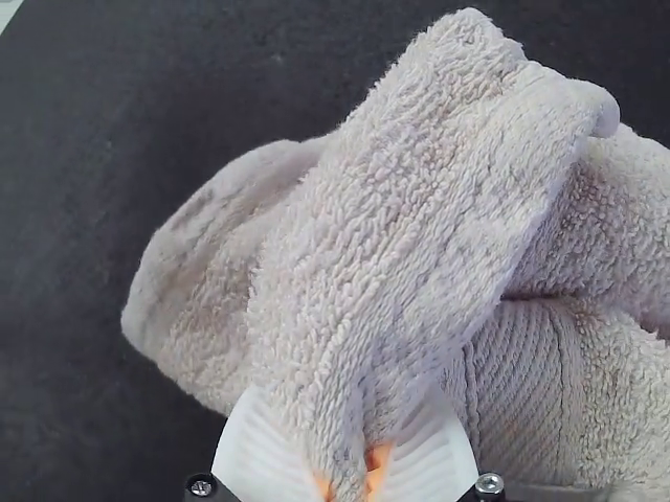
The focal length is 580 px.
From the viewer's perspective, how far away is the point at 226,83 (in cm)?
25.1

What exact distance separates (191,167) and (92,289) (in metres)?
0.075

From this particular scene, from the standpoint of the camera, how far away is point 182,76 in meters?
0.263

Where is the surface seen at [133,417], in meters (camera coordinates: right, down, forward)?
(-0.089, 0.066, 0.222)

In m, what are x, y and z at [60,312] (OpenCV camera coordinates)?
(-0.141, 0.024, 0.255)

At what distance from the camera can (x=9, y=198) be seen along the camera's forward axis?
300 millimetres

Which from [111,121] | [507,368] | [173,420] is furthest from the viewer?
[111,121]

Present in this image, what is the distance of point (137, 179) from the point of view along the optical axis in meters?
0.257

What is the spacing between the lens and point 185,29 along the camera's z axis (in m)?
0.273

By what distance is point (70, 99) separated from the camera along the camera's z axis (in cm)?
30.0

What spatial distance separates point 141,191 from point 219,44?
0.268 ft

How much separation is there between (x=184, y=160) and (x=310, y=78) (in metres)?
0.067

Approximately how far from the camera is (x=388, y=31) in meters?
0.224

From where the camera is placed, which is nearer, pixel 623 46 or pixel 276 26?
pixel 623 46

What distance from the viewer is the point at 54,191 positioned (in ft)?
0.920

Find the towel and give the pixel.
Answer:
[387, 220]

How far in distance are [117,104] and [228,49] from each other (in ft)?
0.235

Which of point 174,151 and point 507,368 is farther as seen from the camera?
point 174,151
